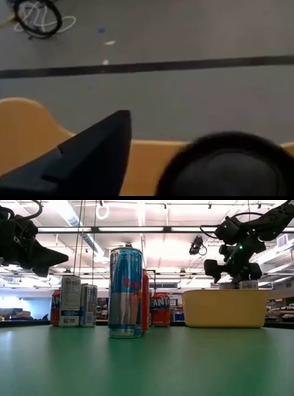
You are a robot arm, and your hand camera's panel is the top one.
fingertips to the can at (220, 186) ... 2.3 centimeters.
